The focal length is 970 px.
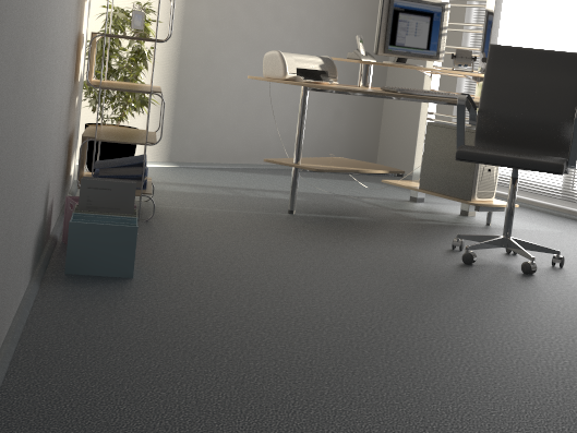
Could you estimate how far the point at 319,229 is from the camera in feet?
16.4

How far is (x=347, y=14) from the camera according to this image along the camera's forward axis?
296 inches

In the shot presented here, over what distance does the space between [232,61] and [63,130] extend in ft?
9.56

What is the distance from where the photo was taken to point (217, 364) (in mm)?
2743

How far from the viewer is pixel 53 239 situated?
4.00 m

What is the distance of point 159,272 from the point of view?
12.3 ft

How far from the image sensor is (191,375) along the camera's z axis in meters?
2.63

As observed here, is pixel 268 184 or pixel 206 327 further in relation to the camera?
pixel 268 184

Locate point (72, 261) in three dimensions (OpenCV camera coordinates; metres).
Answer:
(-0.78, 0.16, 3.56)

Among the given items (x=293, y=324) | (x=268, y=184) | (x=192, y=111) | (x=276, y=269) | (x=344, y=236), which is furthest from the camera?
(x=192, y=111)

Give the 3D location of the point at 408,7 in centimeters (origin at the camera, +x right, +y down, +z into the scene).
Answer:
(72, -126, 574)

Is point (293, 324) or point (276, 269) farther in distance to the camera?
point (276, 269)

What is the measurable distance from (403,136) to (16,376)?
559 cm

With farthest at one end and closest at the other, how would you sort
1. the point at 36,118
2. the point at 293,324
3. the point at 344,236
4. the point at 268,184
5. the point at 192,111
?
the point at 192,111, the point at 268,184, the point at 344,236, the point at 293,324, the point at 36,118

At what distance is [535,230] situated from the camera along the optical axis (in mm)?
5753

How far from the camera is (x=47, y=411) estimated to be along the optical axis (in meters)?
2.29

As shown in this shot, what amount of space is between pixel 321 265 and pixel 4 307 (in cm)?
179

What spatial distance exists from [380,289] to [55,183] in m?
1.41

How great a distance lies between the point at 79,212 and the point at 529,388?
72.6 inches

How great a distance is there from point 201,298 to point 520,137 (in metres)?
2.10

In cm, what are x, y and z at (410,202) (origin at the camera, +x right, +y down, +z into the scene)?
(81, -9, 637)

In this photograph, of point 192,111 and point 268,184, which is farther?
point 192,111

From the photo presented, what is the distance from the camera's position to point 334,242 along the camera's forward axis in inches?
185
